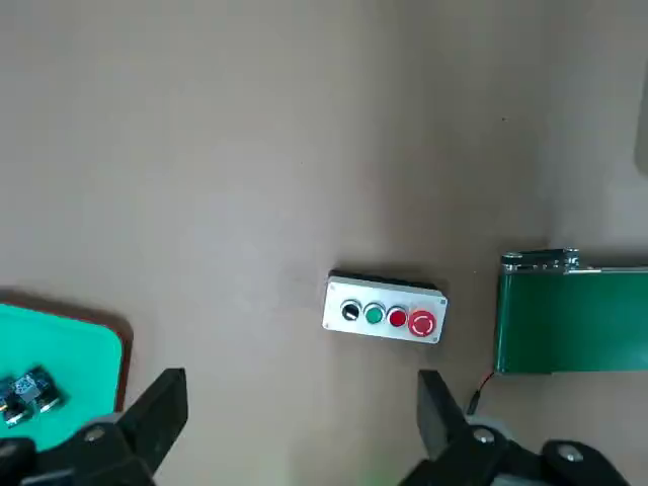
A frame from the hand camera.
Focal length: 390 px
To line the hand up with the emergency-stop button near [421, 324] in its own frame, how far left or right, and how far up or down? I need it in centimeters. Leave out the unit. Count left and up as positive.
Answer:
-13.4, -10.2
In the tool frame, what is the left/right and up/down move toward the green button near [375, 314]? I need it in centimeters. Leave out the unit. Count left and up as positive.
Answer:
-7.1, -9.1
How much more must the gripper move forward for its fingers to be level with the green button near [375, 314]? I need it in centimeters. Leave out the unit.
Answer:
38.6
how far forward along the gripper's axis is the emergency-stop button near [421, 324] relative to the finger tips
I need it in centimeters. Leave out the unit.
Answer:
37.7
